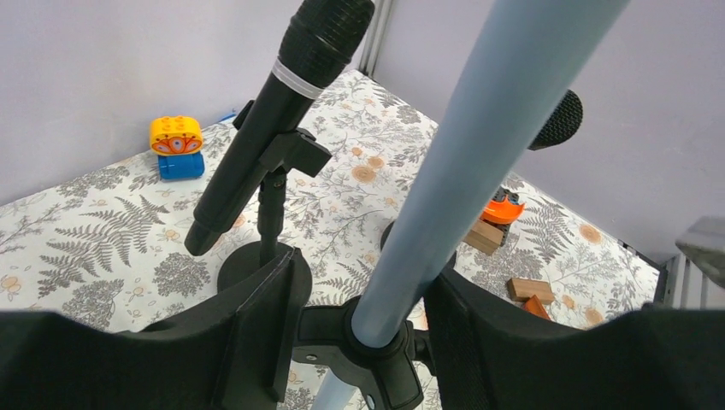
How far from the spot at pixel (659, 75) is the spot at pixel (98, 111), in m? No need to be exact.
0.79 metres

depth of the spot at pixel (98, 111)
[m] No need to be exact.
0.45 metres

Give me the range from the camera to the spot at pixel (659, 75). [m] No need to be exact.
0.56 metres

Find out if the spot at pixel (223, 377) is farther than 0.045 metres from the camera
Yes

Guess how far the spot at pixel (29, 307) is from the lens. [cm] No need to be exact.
37 centimetres

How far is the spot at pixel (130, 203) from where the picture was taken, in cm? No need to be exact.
47 centimetres

